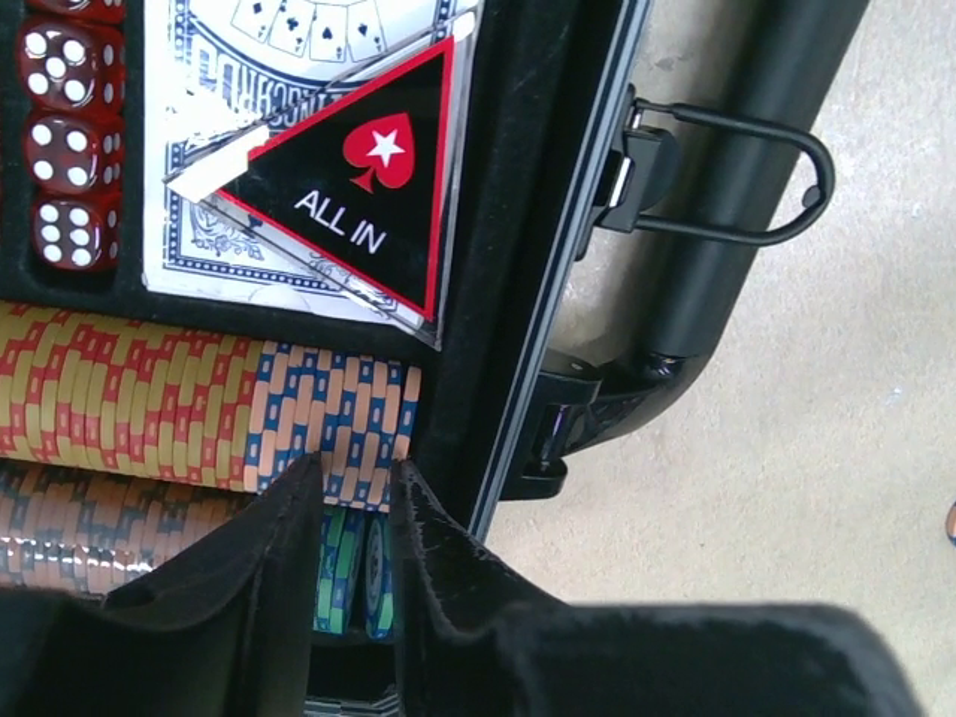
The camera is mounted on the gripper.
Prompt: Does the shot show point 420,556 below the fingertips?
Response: Yes.

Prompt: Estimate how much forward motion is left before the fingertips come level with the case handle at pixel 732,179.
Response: Approx. 4.6 centimeters.

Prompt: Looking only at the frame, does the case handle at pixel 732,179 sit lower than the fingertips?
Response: No.

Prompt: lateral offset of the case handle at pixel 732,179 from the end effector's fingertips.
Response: 8.6 centimeters to the right.

